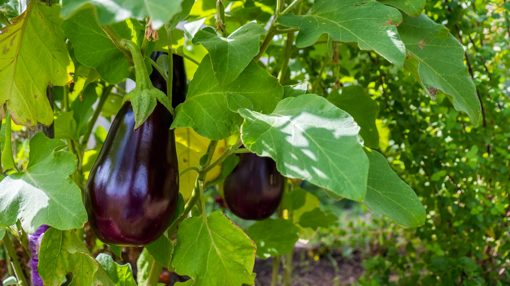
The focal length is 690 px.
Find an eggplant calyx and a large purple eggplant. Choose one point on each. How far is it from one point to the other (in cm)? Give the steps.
Eggplant calyx: at (143, 89), depth ~ 80.4 cm
Large purple eggplant: at (135, 179), depth ~ 78.1 cm
Gap in the image plane ~ 10.4 cm
Depth gap = 80.4 - 78.1 = 2.3 cm
Total distance = sqrt(gap in the image plane**2 + depth gap**2) = sqrt(10.4**2 + 2.3**2) = 10.7 cm
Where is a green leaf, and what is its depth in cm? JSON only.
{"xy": [311, 143], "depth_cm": 65.9}
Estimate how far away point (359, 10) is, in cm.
80.6
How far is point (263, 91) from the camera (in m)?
0.800
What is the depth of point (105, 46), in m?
0.844
